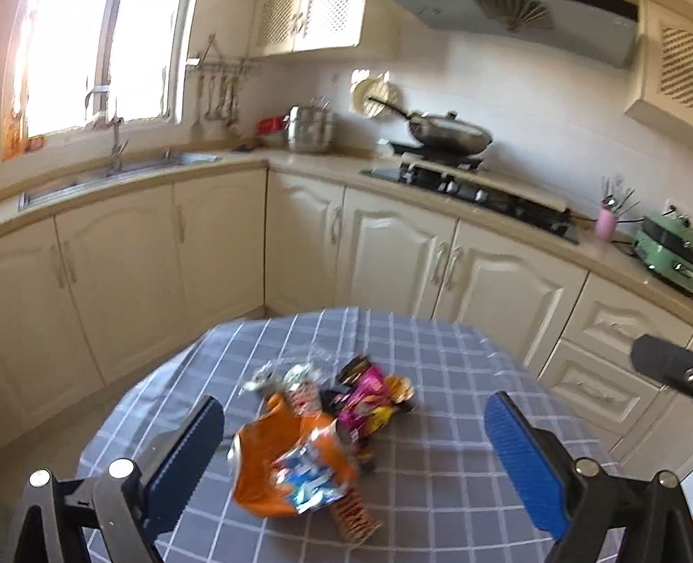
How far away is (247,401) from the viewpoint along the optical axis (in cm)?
31.7

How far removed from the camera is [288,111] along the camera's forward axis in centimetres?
185.9

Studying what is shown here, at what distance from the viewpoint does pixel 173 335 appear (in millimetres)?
1197

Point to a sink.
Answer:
[134, 172]

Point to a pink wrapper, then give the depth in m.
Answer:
(366, 399), 0.277 m

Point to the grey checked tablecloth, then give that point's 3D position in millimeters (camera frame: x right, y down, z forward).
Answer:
(431,512), at (72, 193, 224)

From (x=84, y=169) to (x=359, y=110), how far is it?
1351 millimetres

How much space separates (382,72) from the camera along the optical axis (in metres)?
1.44

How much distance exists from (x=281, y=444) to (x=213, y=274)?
1144 mm

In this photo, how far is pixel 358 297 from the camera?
1.24 metres

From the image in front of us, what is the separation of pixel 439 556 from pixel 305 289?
4.110 ft

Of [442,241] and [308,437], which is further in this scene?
[442,241]

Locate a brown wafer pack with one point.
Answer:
(355, 517)

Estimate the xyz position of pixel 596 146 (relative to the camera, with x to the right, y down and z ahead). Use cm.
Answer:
(99.4, -56.7, 97.8)

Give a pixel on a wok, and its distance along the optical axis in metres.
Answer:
(450, 134), 1.050 metres

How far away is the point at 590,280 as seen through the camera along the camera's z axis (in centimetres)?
71.6

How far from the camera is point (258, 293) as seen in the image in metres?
1.53

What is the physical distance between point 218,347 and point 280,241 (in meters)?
1.05

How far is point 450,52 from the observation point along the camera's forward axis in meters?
1.21

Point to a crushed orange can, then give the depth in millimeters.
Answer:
(262,470), 222 millimeters

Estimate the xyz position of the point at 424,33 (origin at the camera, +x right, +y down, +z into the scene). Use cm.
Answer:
(36.1, -119.8, 123.5)

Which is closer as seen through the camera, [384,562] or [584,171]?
[384,562]

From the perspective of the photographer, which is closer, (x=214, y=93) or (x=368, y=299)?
(x=368, y=299)
